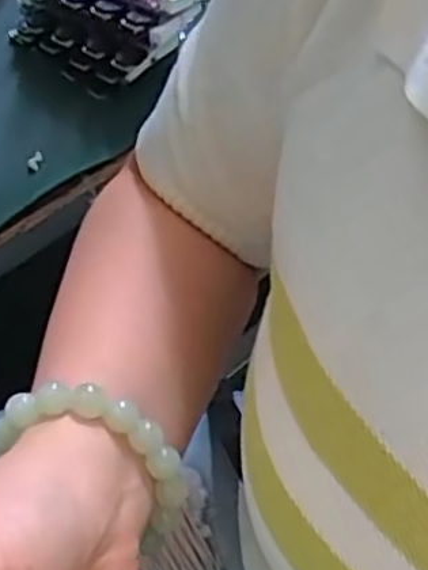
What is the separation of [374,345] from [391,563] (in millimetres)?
63

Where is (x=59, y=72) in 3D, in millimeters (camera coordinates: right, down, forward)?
(-108, -148, 572)

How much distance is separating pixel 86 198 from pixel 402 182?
1.149 feet

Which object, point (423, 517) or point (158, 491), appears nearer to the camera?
point (423, 517)

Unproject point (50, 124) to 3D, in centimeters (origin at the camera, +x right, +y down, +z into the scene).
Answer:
(-10.9, -10.7, 54.5)

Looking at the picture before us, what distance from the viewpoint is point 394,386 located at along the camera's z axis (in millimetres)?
228

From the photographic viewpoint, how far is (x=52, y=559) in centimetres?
21.8

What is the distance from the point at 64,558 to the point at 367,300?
11.2 cm

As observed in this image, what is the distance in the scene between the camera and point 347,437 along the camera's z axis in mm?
239

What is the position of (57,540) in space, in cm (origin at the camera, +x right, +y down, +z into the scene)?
(-4.3, 7.1, 22.2)

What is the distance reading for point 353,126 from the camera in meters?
0.234

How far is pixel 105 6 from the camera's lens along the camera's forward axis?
0.527 metres

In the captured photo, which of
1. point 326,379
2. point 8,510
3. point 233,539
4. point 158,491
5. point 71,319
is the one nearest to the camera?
point 8,510

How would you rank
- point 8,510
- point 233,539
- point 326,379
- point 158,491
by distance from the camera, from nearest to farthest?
1. point 8,510
2. point 326,379
3. point 158,491
4. point 233,539

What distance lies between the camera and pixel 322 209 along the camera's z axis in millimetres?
245

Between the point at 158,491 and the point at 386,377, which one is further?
the point at 158,491

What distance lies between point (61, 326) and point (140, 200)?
0.074m

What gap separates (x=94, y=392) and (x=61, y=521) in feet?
0.168

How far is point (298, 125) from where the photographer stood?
0.248 meters

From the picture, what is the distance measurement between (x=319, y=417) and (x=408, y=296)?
0.048 m

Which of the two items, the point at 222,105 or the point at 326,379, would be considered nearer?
the point at 326,379

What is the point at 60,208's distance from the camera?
1.733ft

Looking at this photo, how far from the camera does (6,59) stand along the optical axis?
57.6cm
